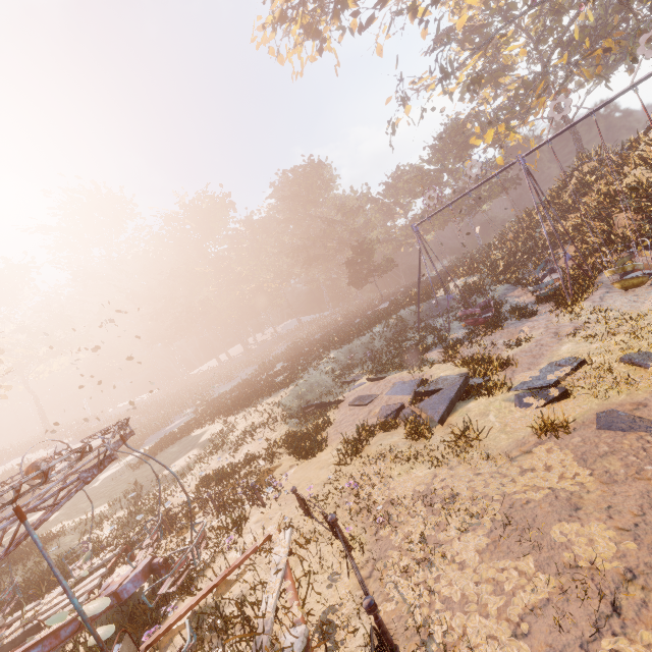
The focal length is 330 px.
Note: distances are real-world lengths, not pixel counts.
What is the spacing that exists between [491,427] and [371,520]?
3506mm

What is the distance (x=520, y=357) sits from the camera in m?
10.8

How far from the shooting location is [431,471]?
6.99 metres

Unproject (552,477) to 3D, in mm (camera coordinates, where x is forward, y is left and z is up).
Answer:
(5566, -3870, -2583)

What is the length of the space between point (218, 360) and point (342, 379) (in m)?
46.3

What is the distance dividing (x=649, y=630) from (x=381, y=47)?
3015 cm

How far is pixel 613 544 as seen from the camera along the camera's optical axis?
3.90 meters

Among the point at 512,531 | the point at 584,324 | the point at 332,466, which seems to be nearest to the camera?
the point at 512,531

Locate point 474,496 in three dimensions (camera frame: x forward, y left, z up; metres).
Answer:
(5.68, -2.58, -2.98)

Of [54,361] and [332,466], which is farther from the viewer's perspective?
[54,361]

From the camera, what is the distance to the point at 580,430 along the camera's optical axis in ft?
21.0

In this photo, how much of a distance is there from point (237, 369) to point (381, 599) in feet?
168

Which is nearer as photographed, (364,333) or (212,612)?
(212,612)

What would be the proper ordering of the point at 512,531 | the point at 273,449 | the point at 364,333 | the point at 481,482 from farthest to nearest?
the point at 364,333 > the point at 273,449 > the point at 481,482 > the point at 512,531

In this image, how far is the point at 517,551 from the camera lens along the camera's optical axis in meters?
4.43

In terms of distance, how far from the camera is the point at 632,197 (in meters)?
16.3

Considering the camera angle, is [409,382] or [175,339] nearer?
[409,382]

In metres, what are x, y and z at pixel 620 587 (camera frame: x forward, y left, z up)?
(3.51, -3.18, -2.81)

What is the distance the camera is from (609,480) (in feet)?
16.8

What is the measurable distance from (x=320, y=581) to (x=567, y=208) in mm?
29247

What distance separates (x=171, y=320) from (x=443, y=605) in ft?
200

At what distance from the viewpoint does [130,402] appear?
19.9 metres

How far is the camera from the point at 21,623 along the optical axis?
7.92 m
